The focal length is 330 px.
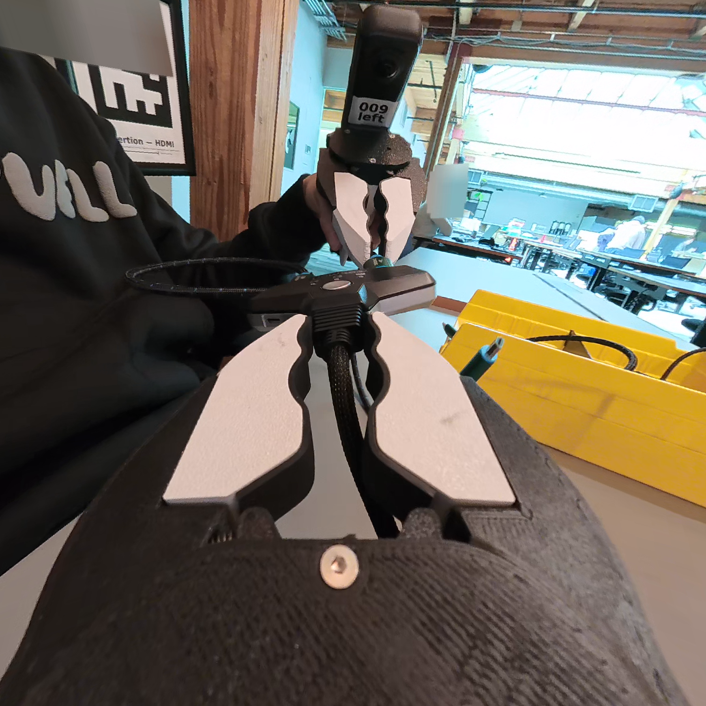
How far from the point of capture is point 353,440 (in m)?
0.112

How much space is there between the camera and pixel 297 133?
4.362 m

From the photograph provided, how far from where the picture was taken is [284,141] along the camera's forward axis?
0.829 m

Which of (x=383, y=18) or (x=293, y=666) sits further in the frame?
(x=383, y=18)

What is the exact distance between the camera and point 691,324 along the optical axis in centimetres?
305.3

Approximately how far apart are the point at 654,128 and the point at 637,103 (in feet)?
1.489

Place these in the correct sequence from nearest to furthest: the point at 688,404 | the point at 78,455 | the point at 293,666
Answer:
1. the point at 293,666
2. the point at 78,455
3. the point at 688,404

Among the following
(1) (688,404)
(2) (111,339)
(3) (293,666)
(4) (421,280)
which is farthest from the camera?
(1) (688,404)

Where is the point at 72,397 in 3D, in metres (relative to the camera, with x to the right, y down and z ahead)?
(-0.168, 0.026, 0.189)

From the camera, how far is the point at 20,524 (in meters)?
0.162

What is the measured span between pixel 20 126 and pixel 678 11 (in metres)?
5.235

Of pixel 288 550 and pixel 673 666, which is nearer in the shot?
pixel 288 550

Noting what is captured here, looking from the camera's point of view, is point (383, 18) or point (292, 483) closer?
point (292, 483)

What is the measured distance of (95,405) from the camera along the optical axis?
0.651 feet

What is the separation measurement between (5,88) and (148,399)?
27.6 centimetres

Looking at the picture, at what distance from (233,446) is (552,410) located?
0.335 meters

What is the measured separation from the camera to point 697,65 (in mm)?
3697

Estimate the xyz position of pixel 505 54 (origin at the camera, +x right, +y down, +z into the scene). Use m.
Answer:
(1.928, -3.783, 4.063)

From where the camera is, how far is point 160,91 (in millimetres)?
598

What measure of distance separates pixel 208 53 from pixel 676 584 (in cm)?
103.9

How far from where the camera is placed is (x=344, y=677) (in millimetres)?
42

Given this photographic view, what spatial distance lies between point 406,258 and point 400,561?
1.327m

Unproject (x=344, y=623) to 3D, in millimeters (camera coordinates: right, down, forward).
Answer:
(-1, 36, 46)
